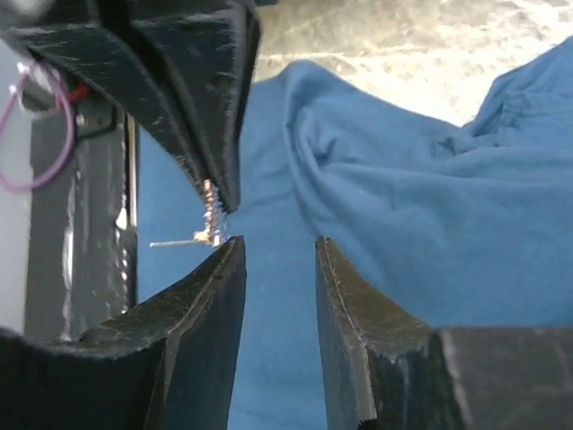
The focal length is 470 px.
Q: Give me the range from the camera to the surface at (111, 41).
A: 11.1 centimeters.
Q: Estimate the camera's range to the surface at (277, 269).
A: 43.0 centimeters.
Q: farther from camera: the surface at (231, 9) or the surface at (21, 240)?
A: The surface at (21, 240).
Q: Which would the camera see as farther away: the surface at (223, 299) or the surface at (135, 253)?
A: The surface at (135, 253).
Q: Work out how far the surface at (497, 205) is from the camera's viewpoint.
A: 29.6 centimeters.
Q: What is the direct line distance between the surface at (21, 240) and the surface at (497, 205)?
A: 48.2 centimeters.
